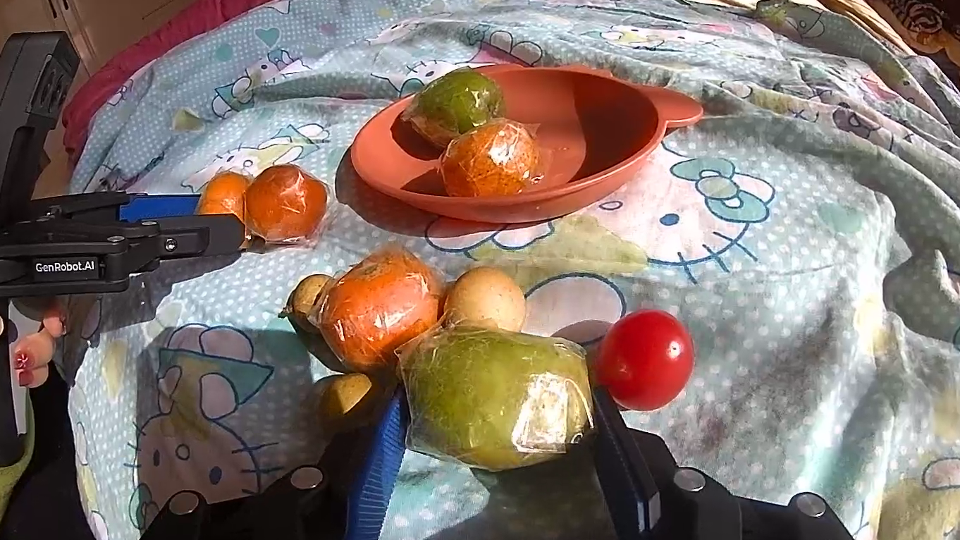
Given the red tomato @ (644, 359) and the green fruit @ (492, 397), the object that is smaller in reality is the red tomato.
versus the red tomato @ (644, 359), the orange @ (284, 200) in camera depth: farther
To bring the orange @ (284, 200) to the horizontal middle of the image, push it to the right.
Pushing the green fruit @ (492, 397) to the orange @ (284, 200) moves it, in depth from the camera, farther
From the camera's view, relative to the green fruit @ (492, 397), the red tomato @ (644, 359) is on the right.
